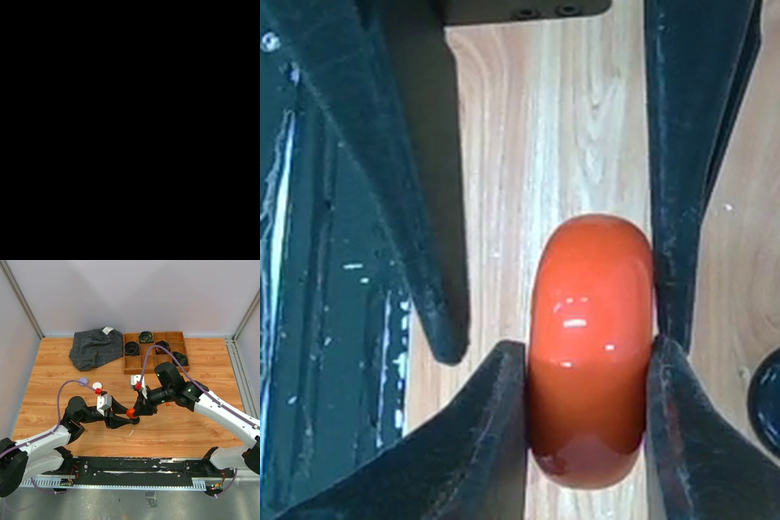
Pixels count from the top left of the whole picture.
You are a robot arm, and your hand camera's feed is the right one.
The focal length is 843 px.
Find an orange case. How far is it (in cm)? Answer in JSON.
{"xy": [591, 346], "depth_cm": 13.0}
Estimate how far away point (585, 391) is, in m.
0.13
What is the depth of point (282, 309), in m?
0.38
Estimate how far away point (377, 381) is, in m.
0.37
